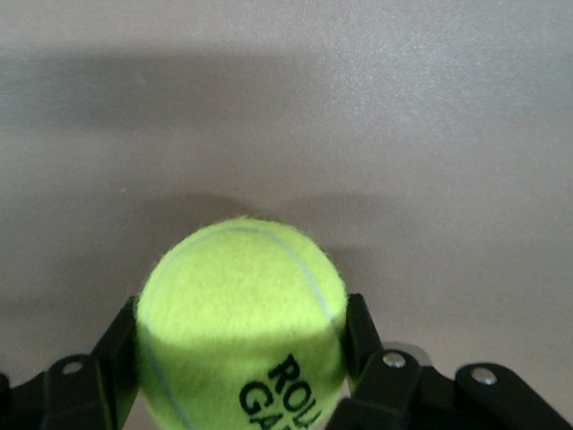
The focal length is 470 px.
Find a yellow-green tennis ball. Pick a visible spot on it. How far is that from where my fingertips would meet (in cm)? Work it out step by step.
Where the fingertips would meet: pixel (246, 315), depth ≈ 16.4 cm
Yellow-green tennis ball: pixel (240, 311), depth ≈ 12.3 cm
Ahead = object depth - fingertip depth = 12.3 - 16.4 = -4.1 cm
Right of the fingertips ≈ 0.1 cm
Down from the fingertips ≈ -1.6 cm
Distance = √(ahead² + right² + down²) = √((-4.1)² + 0.1² + (-1.6)²) = 4.4 cm
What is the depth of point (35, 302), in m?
0.193
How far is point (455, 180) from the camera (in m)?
0.185
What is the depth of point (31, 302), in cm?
19.3
